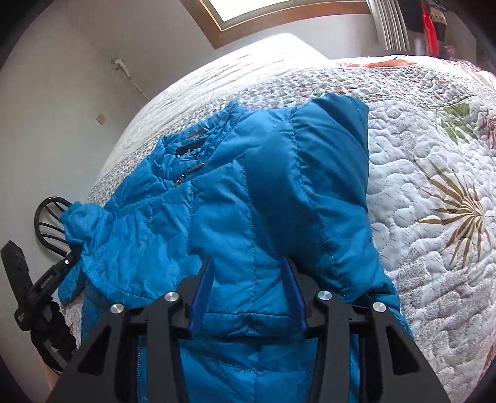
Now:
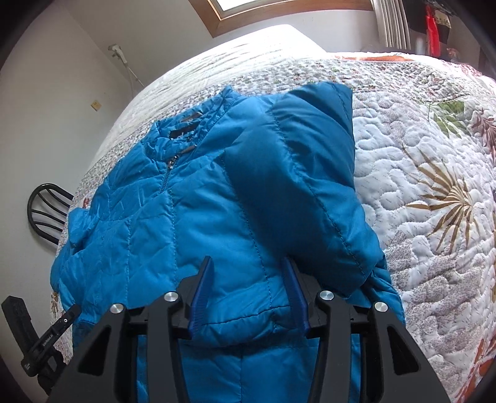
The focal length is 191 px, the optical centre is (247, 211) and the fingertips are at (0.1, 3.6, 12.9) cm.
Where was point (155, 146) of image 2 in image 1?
[161, 163]
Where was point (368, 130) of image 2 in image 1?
[379, 143]
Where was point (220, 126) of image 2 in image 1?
[227, 143]
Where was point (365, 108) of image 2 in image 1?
[373, 119]
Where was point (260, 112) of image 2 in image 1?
[269, 128]
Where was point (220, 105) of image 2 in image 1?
[226, 121]
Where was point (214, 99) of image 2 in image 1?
[220, 114]
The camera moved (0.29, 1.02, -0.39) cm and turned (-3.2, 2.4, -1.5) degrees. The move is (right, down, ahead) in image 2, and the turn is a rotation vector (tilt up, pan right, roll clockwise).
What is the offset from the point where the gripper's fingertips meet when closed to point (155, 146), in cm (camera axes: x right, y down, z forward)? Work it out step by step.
In image 1: (161, 163)
Lens distortion: too large to triangulate
Depth ~ 27.2 cm
Right of the camera ~ -15.2 cm
Down from the camera ~ -10.6 cm
Offset = (right, down, depth) - fingertips = (-15.2, -10.6, 27.2) - (0.1, 3.6, 12.9) = (-15.3, -14.2, 14.3) cm
Would the fingertips close on that exact spot? no
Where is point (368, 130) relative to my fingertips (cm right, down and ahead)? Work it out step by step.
In image 1: (379, 143)
Lens distortion: too large to triangulate
Depth ~ 15.8 cm
Right of the camera ~ 12.7 cm
Down from the camera ~ -8.5 cm
Offset = (right, down, depth) - fingertips = (12.7, -8.5, 15.8) - (0.1, 3.6, 12.9) = (12.6, -12.1, 2.9) cm
Would the fingertips close on that exact spot? no
